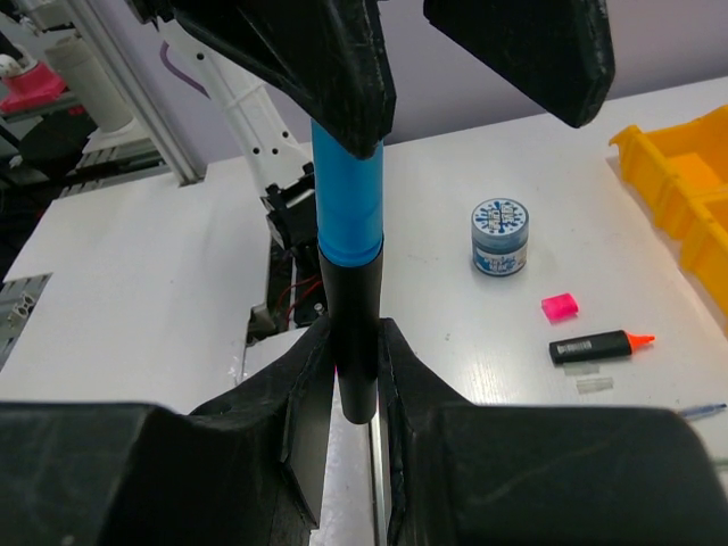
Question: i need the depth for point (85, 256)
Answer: About 0.728 m

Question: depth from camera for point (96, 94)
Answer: About 0.956 m

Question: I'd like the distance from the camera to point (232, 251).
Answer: About 0.662 m

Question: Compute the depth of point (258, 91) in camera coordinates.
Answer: About 0.450 m

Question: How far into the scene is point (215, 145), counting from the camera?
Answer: About 0.794 m

